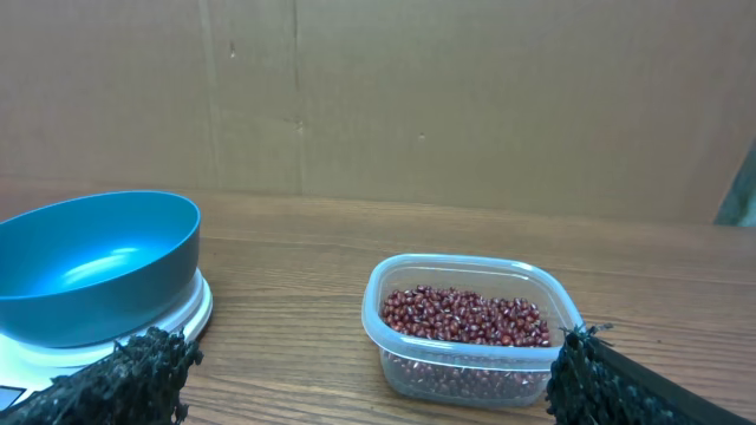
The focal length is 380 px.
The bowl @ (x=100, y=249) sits 38.9 cm from the gripper's fingertips.
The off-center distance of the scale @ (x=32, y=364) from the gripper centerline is 25.0 cm left.
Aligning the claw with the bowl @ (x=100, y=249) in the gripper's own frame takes 27.2 cm left and 12.0 cm down.
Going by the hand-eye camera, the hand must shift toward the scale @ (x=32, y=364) down.
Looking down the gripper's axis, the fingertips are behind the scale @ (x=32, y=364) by 13.2 cm.
